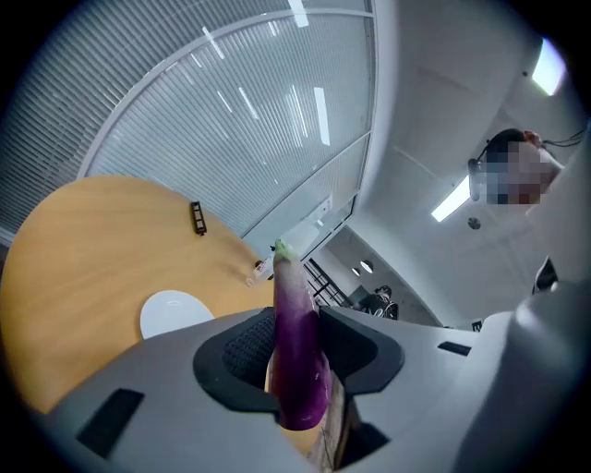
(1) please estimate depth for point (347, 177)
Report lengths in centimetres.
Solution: 163.4 centimetres
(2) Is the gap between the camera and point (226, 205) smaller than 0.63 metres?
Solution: No
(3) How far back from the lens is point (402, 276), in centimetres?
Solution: 240.4 centimetres
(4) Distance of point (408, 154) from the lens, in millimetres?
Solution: 1528 millimetres
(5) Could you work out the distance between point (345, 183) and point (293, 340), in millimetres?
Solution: 1913 millimetres
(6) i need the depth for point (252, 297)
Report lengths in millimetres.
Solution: 481 millimetres
